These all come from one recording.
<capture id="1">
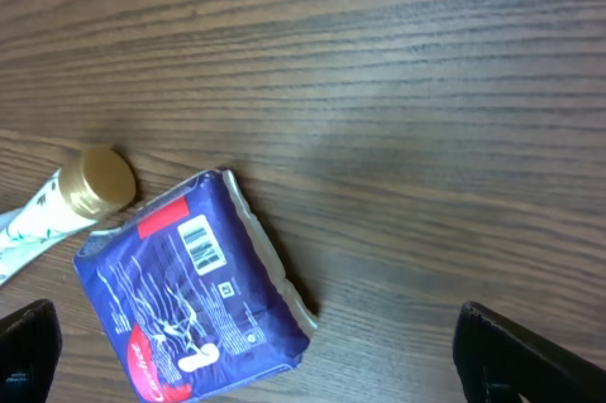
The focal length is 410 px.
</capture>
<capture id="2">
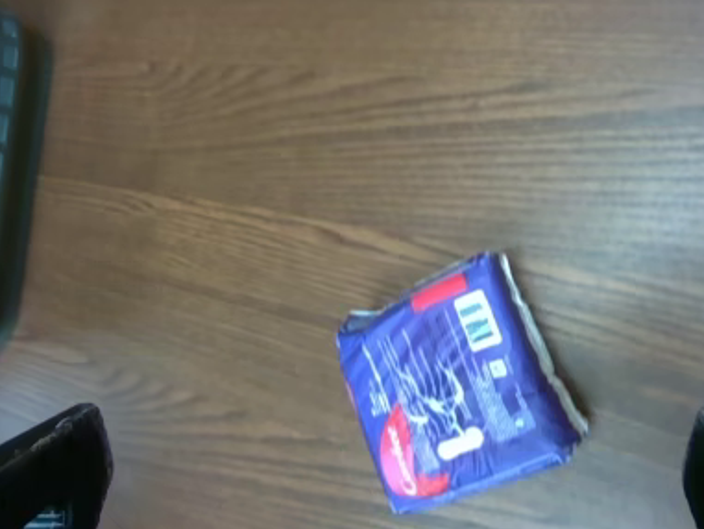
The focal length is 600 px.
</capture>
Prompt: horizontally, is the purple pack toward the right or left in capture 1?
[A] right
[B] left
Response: B

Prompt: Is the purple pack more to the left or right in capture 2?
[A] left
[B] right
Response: B

